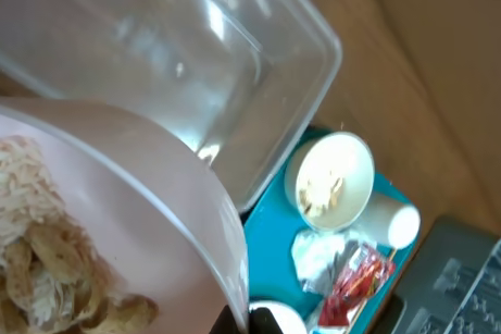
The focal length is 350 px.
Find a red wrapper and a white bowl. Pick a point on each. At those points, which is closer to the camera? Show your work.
Red wrapper: at (367, 271), depth ≈ 50.2 cm
White bowl: at (338, 152), depth ≈ 44.3 cm
Comparison: 44.3 < 50.2
Answer: white bowl
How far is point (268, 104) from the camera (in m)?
0.415
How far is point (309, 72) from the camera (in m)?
0.357
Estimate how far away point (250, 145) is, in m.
0.416
